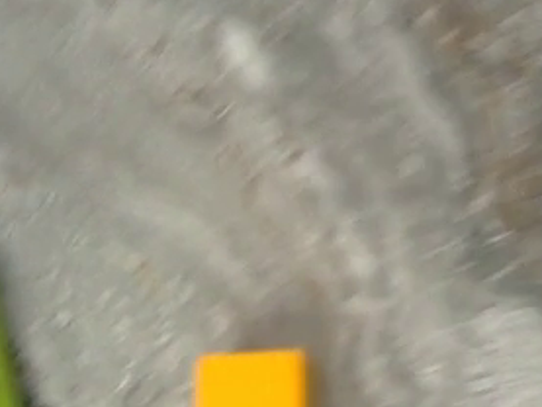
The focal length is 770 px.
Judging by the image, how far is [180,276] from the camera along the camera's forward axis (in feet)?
0.925

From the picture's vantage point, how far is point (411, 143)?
281mm

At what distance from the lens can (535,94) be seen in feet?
0.912

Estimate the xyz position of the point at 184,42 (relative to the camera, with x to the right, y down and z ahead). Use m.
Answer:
(-0.034, -0.065, 0.311)

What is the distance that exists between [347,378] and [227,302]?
5.0 centimetres

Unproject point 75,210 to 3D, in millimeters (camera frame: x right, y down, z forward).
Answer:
(-71, 2, 297)

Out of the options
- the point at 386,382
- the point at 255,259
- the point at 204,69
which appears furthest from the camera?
the point at 204,69

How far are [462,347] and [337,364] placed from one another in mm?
43

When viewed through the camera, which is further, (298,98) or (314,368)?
(298,98)

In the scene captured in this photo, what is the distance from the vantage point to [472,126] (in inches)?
10.98

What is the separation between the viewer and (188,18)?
31.5 cm

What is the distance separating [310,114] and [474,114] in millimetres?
62

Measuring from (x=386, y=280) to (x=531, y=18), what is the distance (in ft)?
0.390

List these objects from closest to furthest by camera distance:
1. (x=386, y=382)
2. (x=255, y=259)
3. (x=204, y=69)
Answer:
1. (x=386, y=382)
2. (x=255, y=259)
3. (x=204, y=69)

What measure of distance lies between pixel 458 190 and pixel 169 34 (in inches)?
5.21

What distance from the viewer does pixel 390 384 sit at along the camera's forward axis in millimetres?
257

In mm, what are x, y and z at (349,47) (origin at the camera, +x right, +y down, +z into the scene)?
(31, -61, 298)

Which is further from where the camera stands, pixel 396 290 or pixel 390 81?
pixel 390 81

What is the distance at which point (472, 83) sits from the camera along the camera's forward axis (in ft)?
0.932

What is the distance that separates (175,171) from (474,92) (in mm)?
117

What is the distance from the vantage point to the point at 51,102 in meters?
0.313

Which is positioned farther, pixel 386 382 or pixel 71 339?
pixel 71 339

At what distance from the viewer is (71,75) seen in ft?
1.036
